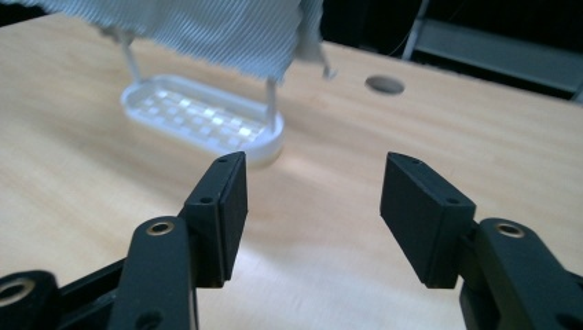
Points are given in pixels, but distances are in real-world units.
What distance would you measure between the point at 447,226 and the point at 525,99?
0.41 meters

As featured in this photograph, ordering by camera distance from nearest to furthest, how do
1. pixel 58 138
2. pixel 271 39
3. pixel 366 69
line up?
pixel 271 39 → pixel 58 138 → pixel 366 69

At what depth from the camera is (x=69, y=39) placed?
432 millimetres

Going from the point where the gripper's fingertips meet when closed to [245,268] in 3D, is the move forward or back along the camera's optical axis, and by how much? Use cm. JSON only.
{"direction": "forward", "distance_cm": 7.8}

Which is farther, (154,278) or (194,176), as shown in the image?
(194,176)

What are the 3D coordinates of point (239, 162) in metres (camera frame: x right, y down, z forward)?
(-0.016, -0.001, 0.096)

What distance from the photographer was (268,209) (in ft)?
0.74

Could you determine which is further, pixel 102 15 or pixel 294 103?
pixel 294 103

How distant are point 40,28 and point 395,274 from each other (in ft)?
1.94

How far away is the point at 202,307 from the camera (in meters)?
0.17

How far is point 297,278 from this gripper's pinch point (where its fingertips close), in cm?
10.0

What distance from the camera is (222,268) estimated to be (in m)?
0.08

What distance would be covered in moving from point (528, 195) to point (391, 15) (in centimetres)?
175.3

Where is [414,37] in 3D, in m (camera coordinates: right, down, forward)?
(0.585, -0.602, 1.409)

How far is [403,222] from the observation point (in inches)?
3.52

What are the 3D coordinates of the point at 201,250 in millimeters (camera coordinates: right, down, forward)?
(-22, 21, 74)

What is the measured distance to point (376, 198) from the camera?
24.0 centimetres

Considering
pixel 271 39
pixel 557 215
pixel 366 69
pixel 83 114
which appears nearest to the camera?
pixel 271 39

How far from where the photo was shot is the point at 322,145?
0.935 feet

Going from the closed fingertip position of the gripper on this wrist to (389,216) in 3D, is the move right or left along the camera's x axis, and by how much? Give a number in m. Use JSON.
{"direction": "right", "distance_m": 0.024}

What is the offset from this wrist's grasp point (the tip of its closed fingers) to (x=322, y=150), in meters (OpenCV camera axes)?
(0.020, -0.020, 0.167)

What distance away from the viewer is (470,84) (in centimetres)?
39.4

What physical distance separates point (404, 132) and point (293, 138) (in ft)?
0.38

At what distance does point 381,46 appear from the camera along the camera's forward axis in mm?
1844

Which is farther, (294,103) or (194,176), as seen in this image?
(294,103)

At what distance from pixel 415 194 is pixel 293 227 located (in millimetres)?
141

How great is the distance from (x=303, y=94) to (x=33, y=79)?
0.32m
